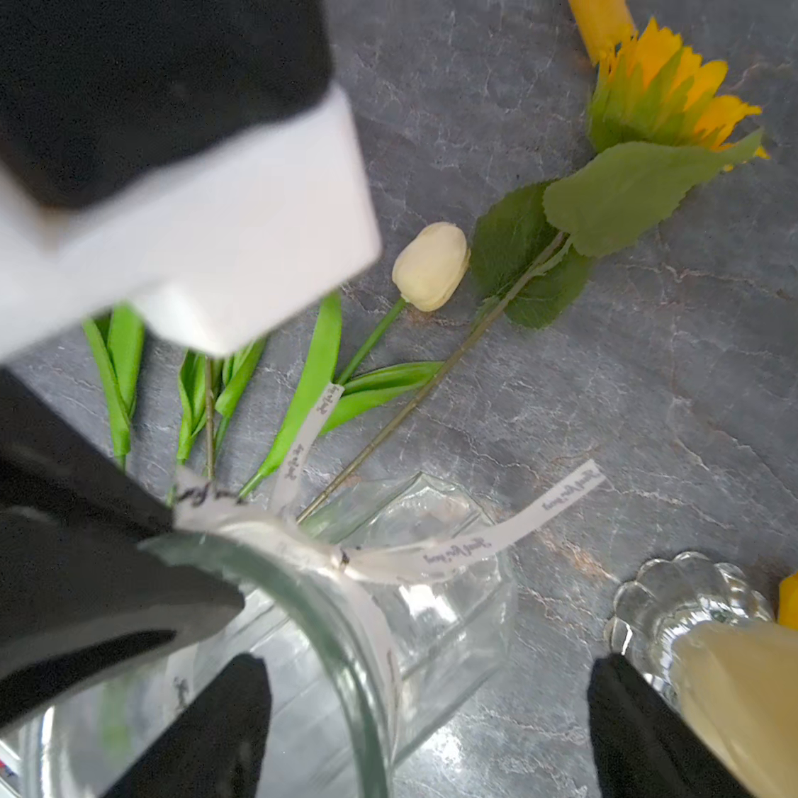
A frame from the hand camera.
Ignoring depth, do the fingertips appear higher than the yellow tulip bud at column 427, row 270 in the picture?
No
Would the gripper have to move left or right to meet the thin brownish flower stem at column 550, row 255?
Right
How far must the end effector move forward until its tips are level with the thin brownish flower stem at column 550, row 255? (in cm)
20.7cm
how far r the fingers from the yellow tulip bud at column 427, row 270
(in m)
0.198m
